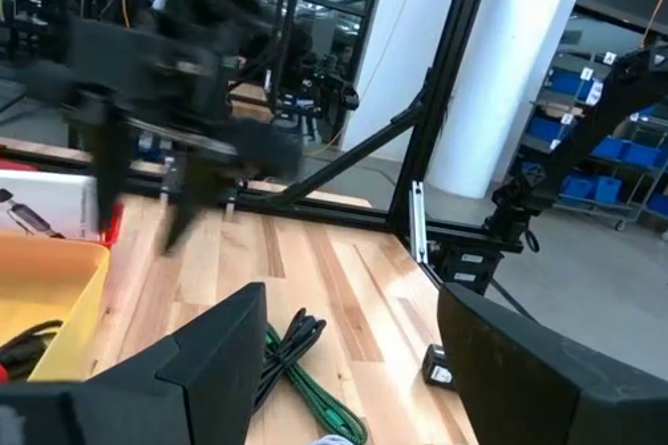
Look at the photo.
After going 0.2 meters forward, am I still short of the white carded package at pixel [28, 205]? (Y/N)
Y
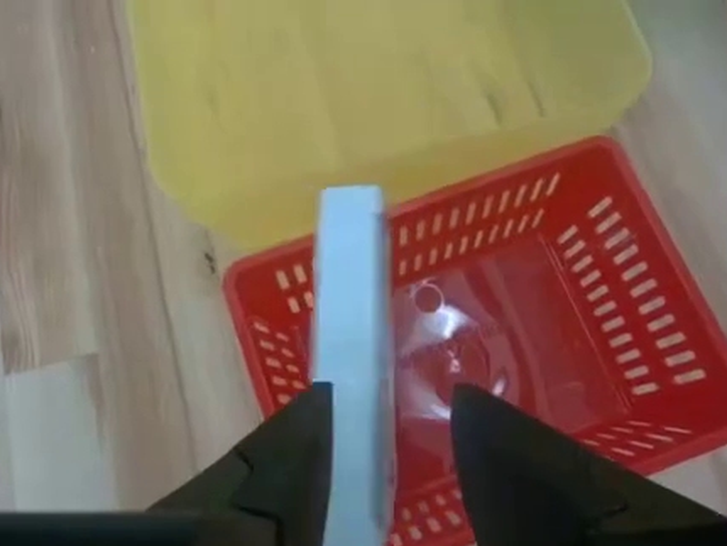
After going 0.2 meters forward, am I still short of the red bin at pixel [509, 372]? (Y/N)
N
